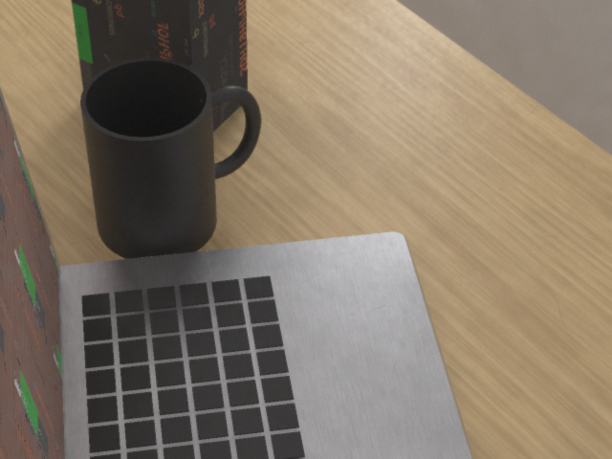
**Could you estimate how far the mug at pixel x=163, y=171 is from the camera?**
The mug at pixel x=163, y=171 has a depth from the camera of 72.9 centimetres.

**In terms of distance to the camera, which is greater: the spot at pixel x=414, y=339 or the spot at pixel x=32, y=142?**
Between the spot at pixel x=414, y=339 and the spot at pixel x=32, y=142, the one lying at greater depth is the spot at pixel x=32, y=142.

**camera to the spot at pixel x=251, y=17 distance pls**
The distance from the camera to the spot at pixel x=251, y=17 is 96.2 centimetres.

